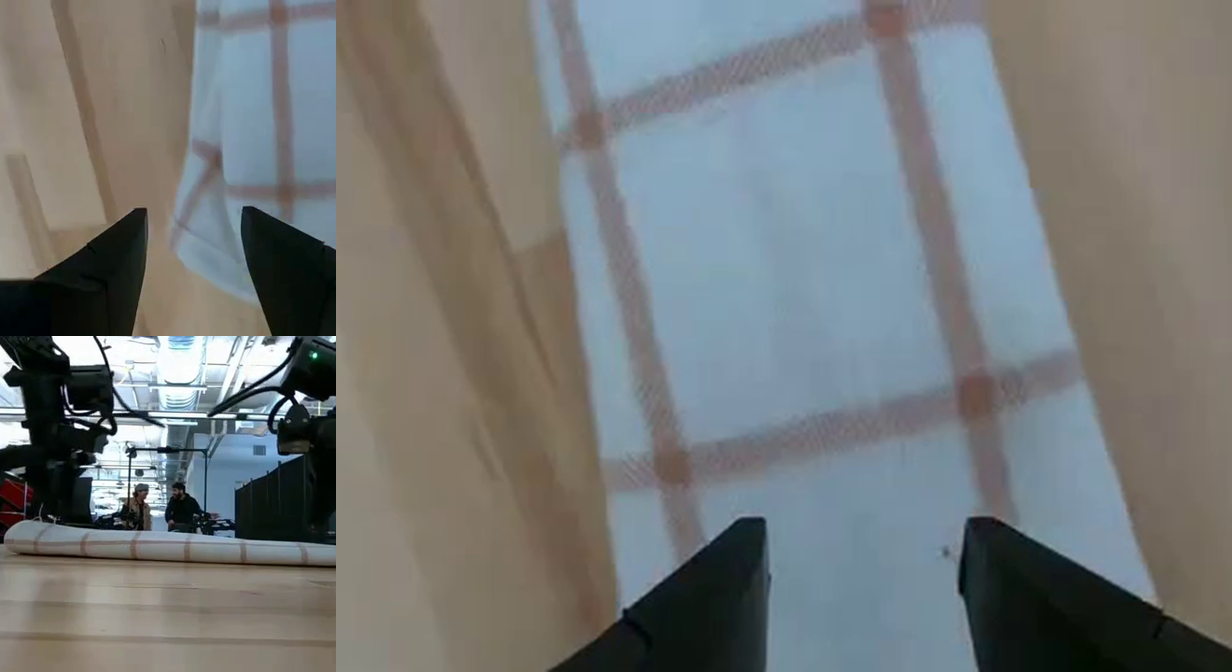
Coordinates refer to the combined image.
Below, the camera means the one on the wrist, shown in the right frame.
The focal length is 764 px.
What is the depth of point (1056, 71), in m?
0.154
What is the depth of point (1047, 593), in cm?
7.9
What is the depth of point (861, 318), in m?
0.154
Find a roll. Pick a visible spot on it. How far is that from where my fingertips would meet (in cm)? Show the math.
Where the fingertips would meet: pixel (872, 555), depth ~ 10.9 cm
Roll: pixel (828, 471), depth ~ 15.4 cm
Forward = object depth - fingertip depth = 15.4 - 10.9 = 4.5 cm
Right of the fingertips ~ -0.4 cm
Down from the fingertips ~ -0.9 cm
Distance = sqrt(forward**2 + right**2 + down**2) = sqrt(4.5**2 + (-0.4)**2 + (-0.9)**2) = 4.6 cm
